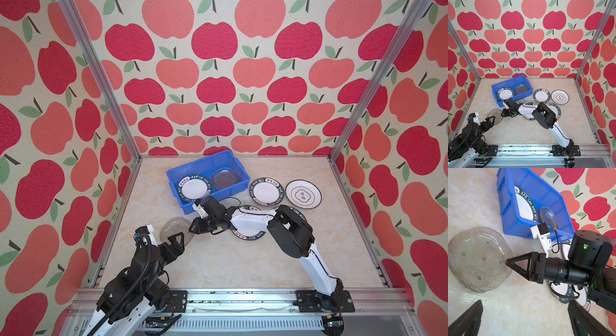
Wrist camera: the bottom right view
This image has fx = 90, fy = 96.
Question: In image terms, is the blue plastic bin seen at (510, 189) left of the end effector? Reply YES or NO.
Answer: YES.

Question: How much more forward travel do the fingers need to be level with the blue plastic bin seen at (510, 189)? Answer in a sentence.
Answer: Along where the gripper points, the separation between its tips and the blue plastic bin seen at (510, 189) is 22.5cm.

